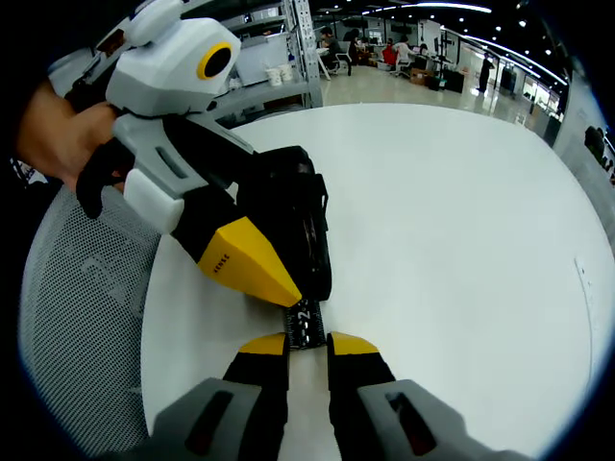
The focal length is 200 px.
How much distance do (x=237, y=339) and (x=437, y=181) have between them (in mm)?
259

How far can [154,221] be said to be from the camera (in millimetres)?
72

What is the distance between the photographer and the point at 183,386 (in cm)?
10.9

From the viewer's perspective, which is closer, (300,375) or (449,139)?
(300,375)

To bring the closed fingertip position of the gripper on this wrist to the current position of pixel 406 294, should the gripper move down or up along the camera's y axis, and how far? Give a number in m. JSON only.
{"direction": "up", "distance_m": 0.019}

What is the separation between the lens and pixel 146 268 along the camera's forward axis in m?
0.188

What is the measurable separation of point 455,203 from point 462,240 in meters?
0.050

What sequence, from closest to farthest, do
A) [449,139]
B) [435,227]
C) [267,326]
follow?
[267,326] < [435,227] < [449,139]

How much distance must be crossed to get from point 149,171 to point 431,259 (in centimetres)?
19.7

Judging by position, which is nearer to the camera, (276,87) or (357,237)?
(357,237)

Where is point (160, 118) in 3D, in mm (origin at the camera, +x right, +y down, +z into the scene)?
(-96, -77, 87)

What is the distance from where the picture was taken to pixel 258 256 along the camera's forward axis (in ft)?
0.282

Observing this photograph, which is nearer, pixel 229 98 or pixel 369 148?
pixel 369 148

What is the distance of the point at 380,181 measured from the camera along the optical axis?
0.206 metres

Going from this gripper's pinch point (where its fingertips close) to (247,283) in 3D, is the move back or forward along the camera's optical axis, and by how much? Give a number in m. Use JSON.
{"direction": "back", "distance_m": 0.037}

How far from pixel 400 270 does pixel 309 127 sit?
269 mm

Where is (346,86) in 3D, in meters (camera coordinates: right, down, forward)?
(0.582, -2.441, 2.585)

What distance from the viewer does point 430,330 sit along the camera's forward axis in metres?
0.117

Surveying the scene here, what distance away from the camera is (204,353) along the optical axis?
4.99 inches

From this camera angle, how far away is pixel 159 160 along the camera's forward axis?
0.072 metres

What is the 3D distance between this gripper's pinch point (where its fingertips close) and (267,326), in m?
0.037

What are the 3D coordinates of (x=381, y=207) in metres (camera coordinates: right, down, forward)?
(0.068, -0.029, 0.185)

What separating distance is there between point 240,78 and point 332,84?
2.744 metres

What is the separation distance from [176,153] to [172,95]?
1.64 inches

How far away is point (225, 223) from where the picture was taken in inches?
3.22

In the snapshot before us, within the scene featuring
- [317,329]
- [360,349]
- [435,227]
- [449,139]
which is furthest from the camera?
[449,139]

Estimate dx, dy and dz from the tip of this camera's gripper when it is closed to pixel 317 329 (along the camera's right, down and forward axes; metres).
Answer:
(0.000, -0.008, -0.016)
